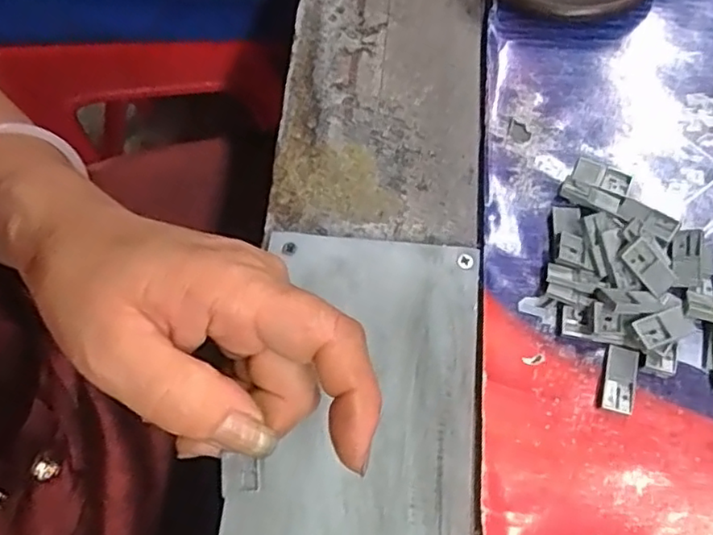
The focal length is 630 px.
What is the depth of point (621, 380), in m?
0.263
